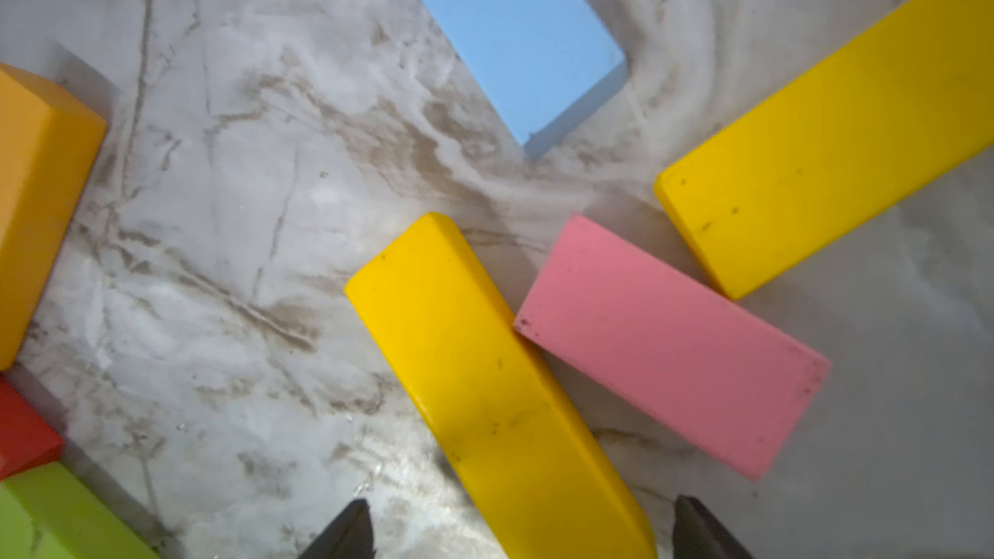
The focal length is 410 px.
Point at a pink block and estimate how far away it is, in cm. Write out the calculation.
Location: (714, 371)
Endpoints: (541, 270), (796, 422)
Apparent span = √((796 - 541)² + (422 - 270)²) = 297 px
Actual span ≈ 5.9 cm
Distance from the camera = focal length × actual span / apparent span = 410 × 5.9 / 297 = 8.1 cm
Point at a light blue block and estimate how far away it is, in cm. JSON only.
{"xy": [519, 22], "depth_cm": 9.1}
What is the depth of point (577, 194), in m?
0.104
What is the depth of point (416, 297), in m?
0.098
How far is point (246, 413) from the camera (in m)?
0.126
